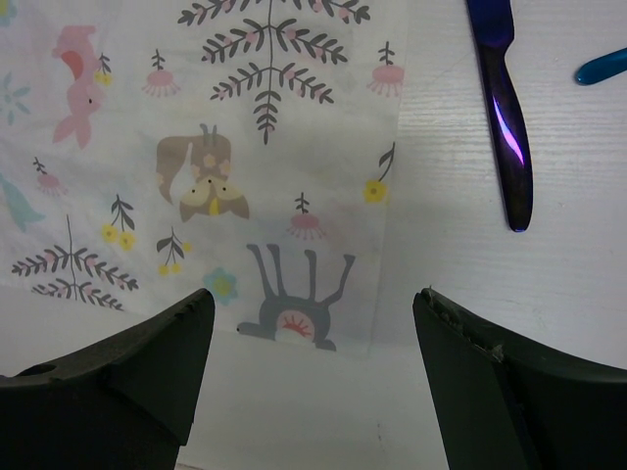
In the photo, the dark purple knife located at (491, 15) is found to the right of the gripper.
